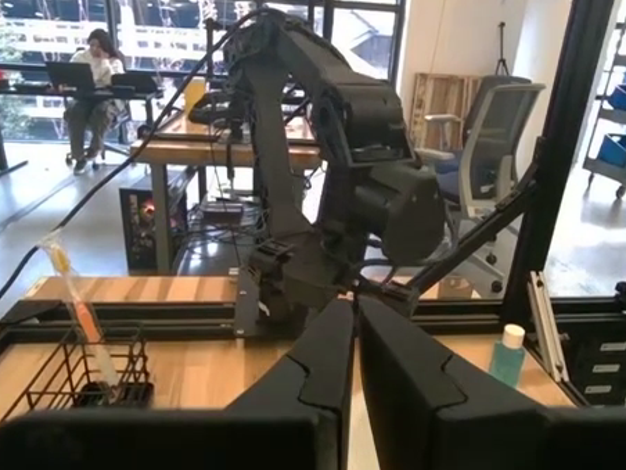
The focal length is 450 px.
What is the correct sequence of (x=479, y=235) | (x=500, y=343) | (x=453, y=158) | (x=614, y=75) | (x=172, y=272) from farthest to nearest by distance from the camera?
1. (x=614, y=75)
2. (x=453, y=158)
3. (x=172, y=272)
4. (x=479, y=235)
5. (x=500, y=343)

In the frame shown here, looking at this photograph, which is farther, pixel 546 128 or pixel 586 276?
pixel 586 276

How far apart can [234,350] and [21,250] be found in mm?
2623

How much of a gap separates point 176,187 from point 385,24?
2798 mm

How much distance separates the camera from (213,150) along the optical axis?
1724mm

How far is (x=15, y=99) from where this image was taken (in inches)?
152.40

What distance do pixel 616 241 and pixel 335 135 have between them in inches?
135.52

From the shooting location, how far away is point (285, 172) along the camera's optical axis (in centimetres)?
58.5

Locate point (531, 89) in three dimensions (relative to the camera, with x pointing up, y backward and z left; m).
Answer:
(0.744, -2.272, -1.116)

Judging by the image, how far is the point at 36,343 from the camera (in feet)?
1.978

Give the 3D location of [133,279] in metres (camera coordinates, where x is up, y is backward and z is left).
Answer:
(-0.076, -0.771, 0.308)

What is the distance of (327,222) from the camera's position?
0.443 meters

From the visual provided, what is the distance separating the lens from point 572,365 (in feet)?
2.315

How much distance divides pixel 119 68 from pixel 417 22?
8.631 ft

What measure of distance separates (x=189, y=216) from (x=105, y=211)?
2.973 feet

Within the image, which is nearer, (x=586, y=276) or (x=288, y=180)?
(x=288, y=180)

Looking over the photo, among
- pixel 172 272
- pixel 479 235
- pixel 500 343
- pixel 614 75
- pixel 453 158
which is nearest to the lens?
pixel 500 343

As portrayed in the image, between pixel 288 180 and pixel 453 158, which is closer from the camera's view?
pixel 288 180

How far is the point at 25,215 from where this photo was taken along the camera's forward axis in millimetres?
3145

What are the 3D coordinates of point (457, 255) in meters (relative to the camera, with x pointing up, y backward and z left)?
(-0.029, -0.631, -0.204)

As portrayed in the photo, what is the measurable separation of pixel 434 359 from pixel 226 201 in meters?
2.855

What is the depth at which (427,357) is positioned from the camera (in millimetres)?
73

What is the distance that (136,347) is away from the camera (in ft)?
2.002
